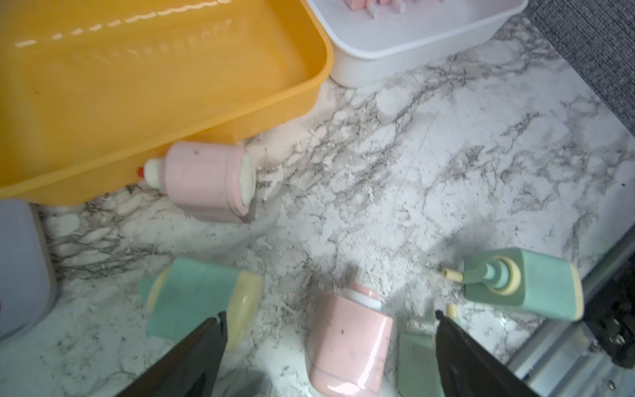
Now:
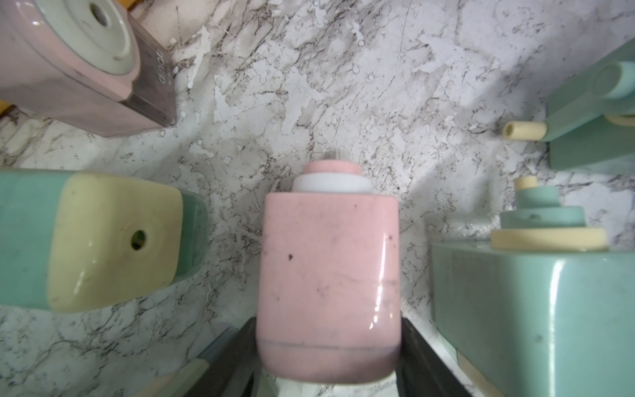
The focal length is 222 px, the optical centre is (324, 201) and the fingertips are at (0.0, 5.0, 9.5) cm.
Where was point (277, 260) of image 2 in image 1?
[335, 331]
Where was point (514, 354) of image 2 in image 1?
out of view
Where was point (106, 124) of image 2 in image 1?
[213, 218]
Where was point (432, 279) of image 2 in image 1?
[398, 358]
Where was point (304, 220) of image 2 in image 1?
[352, 316]
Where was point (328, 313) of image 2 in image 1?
[353, 365]
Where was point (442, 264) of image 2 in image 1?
[406, 350]
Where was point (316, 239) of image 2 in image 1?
[355, 327]
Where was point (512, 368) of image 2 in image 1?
out of view
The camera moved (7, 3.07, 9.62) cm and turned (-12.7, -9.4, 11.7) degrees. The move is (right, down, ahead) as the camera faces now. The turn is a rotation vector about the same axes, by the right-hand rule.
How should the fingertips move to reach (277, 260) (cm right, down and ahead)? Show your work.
In image 1: (335, 331)
Lens distortion: small
With the camera's turn undone = (335, 331) rotated by (12.7, 9.4, -11.7) degrees = (389, 267)
Parallax in x = 389 - 277 = 112 px
Pixels from centre = 389 - 324 = 65 px
Depth = (focal length × move right - pixels from centre × move ahead) / parallax = (222 × 7 - 65 × 9.62) / 112 = (1554 - 625.3) / 112 = 928.7 / 112 = 8.3 cm
Right of the camera ≈ -1.7 cm
Down from the camera ≈ 2.0 cm
From the fingertips = (right, down, depth) - fingertips = (-1.7, 2.0, 8.3) - (0.0, 5.0, 9.5) = (-1.7, -3.0, -1.2) cm
Between the fingers? no
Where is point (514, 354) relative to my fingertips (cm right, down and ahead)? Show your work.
In image 1: out of view, so can't triangulate
Depth ≈ 7.7 cm
Right of the camera ≈ 6.6 cm
Down from the camera ≈ 5.0 cm
From the fingertips = (right, down, depth) - fingertips = (6.6, 5.0, 7.7) - (0.0, 5.0, 9.5) = (6.6, 0.0, -1.8) cm
Between the fingers? no
